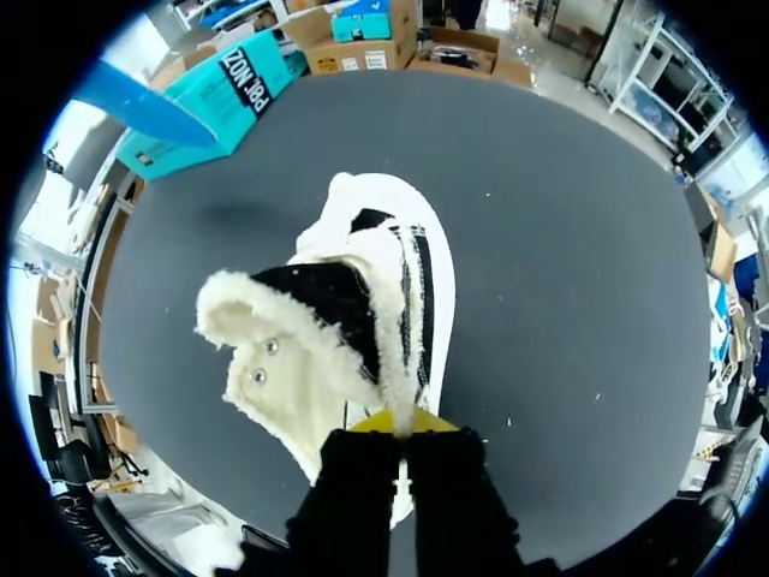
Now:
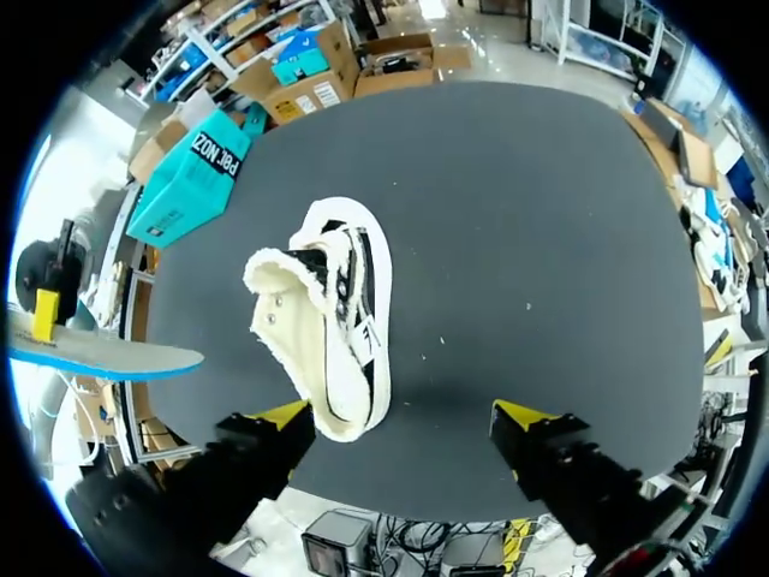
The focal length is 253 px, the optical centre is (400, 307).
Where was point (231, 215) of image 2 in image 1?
[241, 161]
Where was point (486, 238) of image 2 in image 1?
[577, 308]
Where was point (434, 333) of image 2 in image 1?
[499, 413]
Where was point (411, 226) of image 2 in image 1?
[501, 263]
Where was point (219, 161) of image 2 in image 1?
[247, 89]
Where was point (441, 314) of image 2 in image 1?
[513, 391]
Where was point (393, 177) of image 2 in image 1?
[484, 185]
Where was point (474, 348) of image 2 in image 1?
[535, 435]
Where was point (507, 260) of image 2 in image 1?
[591, 341]
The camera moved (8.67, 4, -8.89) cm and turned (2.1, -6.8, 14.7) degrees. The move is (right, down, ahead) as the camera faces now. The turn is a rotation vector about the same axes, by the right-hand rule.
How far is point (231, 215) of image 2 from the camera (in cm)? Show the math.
Match in image 1: (241, 161)
Lens distortion: too large to triangulate
Depth by eye ≈ 38.4 cm
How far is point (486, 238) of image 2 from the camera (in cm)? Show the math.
Match in image 1: (577, 308)
Lens distortion: too large to triangulate
Depth by eye ≈ 26.3 cm
